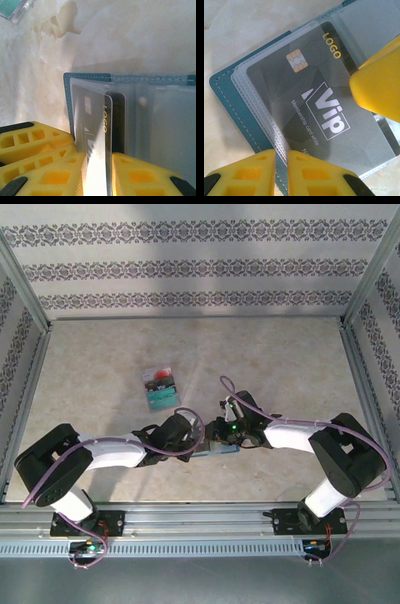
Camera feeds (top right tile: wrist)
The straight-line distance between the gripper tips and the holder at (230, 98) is 4.5cm.
